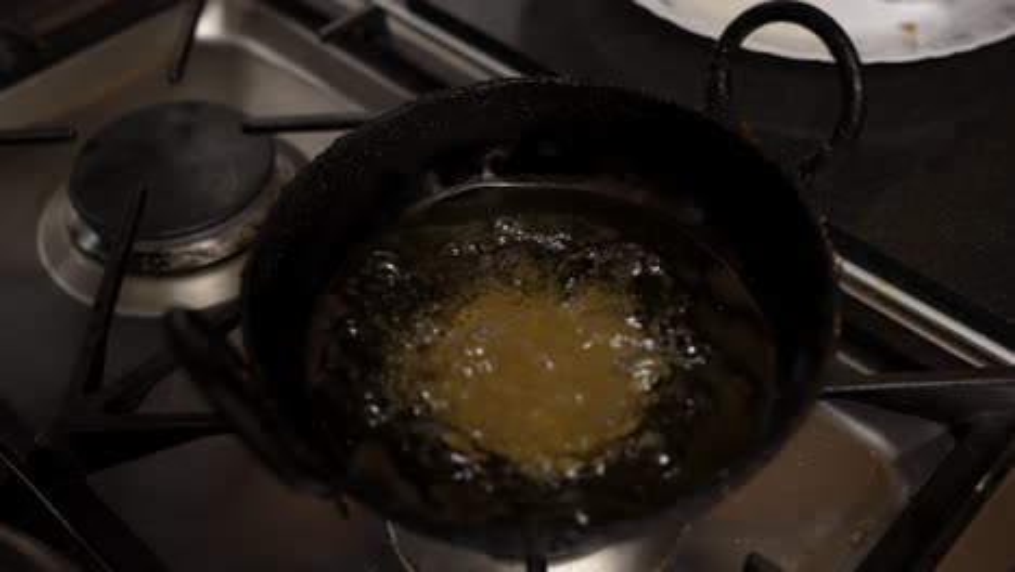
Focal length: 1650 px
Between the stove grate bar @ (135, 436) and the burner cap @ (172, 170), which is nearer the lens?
stove grate bar

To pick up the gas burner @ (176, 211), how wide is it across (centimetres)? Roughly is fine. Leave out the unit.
10

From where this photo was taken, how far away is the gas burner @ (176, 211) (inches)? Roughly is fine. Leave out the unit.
24

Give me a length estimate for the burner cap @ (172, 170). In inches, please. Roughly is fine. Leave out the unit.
3

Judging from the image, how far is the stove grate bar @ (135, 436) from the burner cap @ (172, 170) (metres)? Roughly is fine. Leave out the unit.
0.15

